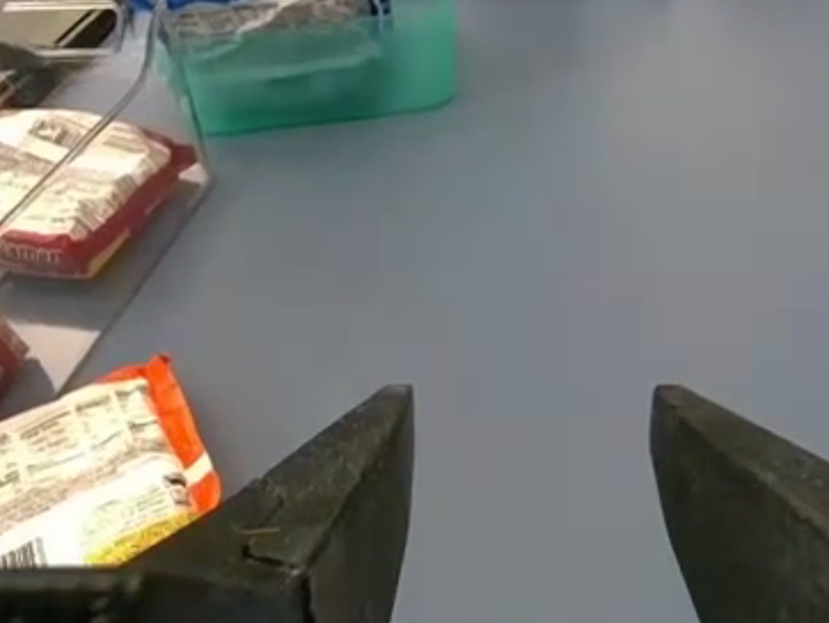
vertical offset of the orange packet at [3, 482] from the tool axis in the gripper's own frame? Reply in plain English.
Answer:
Shift 9.5 cm down to line up.
Figure out whether the orange packet at [3, 482] lies left or right of the hand. Reply in plain English.
Answer:
Left.
What forward distance along the gripper's pointing direction separates the fingertips from the orange packet at [3, 482]? Reply in plain English.
Answer:
Around 11.8 cm forward.
The maroon-and-white packet at [37, 188]: still ahead of the fingertips after they advance 30 cm in the direction they face?
Answer:
no
Which direction, left or right, aligns the end effector with the maroon-and-white packet at [37, 188]? Reply in plain English.
Answer:
For the maroon-and-white packet at [37, 188], it's left.
